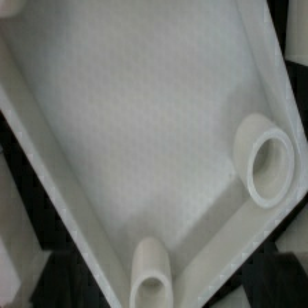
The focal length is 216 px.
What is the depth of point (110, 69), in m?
0.162
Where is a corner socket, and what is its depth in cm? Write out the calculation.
Position in the image: (151, 275)
Endpoints: (132, 272), (171, 272)
Span in pixels = 171 - 132 = 39 px
Real span ≈ 3.3 cm
Distance from the camera = focal length · real span / span in pixels = 216 · 3.3 / 39 = 18.3 cm
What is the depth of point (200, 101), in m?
0.171
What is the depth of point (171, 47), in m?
0.162
